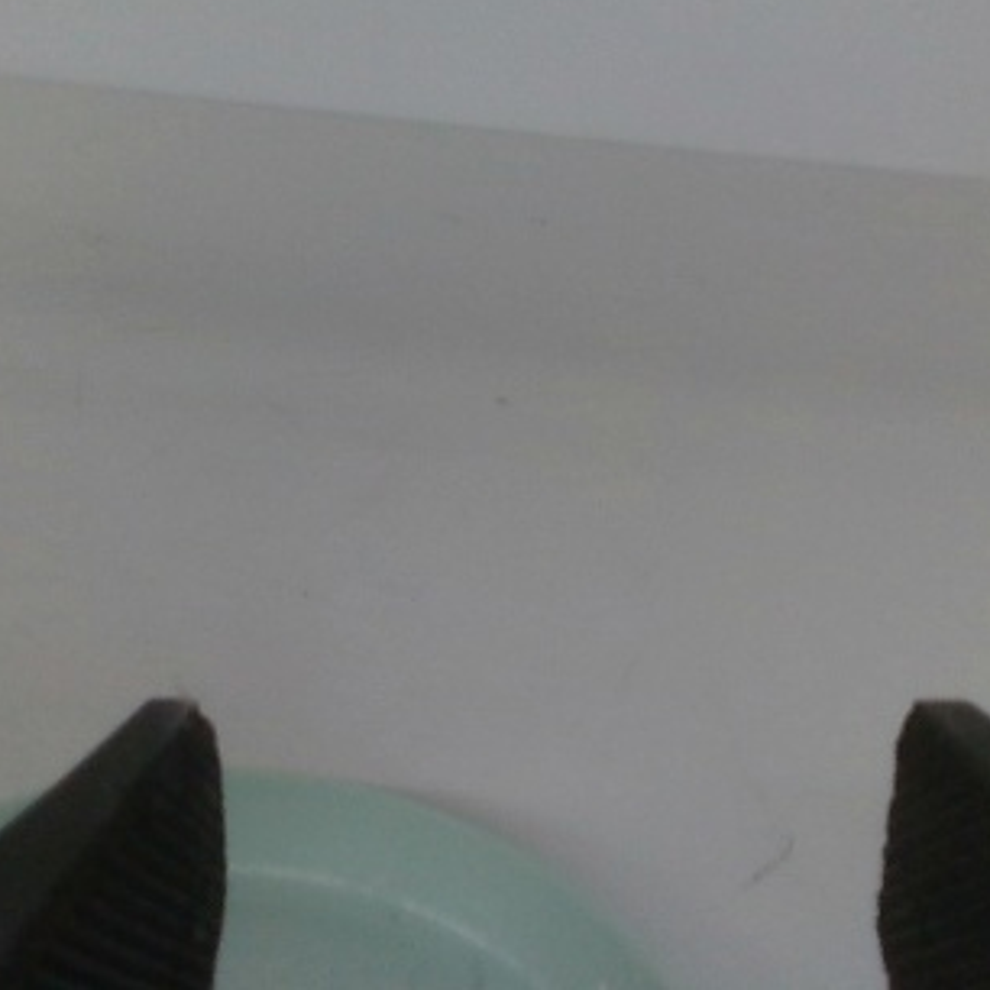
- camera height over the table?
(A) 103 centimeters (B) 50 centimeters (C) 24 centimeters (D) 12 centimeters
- (C)
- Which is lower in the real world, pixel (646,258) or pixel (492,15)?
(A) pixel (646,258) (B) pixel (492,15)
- (A)
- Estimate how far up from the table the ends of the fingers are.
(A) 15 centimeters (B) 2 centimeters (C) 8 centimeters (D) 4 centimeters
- (A)
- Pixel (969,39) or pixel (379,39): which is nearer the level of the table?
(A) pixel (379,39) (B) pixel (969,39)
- (A)
